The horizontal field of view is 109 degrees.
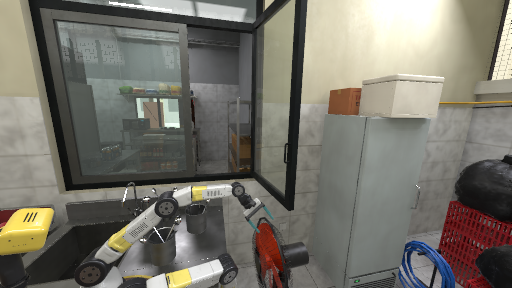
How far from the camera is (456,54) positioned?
2273 millimetres

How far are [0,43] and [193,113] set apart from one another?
18.048 ft

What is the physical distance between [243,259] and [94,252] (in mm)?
1684

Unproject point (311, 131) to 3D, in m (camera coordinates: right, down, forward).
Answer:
(0.612, -0.138, 2.031)

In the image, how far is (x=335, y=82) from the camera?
198.8cm

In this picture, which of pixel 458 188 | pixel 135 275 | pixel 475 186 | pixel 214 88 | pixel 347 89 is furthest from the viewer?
pixel 214 88

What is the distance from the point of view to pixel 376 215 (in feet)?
5.256

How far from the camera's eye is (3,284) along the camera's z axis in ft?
1.686

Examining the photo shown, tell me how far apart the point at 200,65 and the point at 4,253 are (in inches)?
213.29

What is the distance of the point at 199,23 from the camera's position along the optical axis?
1.657 m

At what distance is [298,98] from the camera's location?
1.162 m

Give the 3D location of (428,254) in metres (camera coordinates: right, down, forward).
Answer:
(1.600, 1.025, 1.707)

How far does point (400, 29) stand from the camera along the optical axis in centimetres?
203.6

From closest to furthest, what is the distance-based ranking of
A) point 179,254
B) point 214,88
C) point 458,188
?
point 179,254, point 458,188, point 214,88

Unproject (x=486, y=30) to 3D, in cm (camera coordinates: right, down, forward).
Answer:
(288.5, -142.1, 230.3)

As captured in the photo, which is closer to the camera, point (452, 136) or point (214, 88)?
point (452, 136)

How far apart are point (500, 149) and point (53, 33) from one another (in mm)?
4796

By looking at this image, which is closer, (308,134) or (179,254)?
(179,254)

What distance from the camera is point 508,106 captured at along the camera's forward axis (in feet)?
7.148

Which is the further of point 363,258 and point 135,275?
point 363,258

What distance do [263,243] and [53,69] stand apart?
6.920 feet

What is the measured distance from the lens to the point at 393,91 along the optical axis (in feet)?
4.373

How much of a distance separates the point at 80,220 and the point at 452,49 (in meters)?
4.332
